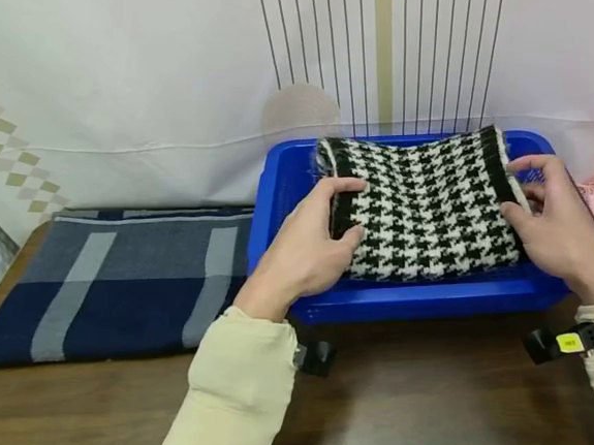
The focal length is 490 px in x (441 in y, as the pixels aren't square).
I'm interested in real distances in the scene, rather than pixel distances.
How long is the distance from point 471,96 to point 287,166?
0.24m

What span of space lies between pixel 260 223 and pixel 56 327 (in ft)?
0.78

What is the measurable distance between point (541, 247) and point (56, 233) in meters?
0.57

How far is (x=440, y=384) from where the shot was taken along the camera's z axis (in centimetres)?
47.6

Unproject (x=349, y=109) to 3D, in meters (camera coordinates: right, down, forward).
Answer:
(0.062, -0.150, 0.585)

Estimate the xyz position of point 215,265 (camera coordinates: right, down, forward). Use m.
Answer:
(-0.092, 0.055, 0.598)

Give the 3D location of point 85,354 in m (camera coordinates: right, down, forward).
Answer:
(-0.207, 0.145, 0.547)

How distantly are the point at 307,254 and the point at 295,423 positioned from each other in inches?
7.84

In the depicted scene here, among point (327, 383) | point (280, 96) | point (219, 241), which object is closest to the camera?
point (327, 383)

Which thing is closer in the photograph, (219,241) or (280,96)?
(280,96)

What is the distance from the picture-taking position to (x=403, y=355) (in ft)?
1.66

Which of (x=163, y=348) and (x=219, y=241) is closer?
(x=163, y=348)

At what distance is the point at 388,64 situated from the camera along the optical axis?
0.54m

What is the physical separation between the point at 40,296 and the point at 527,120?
1.971ft

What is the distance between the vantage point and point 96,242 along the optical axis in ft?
2.12

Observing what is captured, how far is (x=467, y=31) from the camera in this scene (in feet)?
1.63

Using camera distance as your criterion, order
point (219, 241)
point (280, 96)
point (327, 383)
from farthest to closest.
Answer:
point (219, 241)
point (280, 96)
point (327, 383)

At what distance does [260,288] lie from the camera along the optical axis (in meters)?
0.37

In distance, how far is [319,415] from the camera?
0.47 metres

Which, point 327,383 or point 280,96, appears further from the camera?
point 280,96

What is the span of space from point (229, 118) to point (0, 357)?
1.138 ft

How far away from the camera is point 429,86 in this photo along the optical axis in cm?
55.3

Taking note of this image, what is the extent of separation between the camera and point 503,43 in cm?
50.1
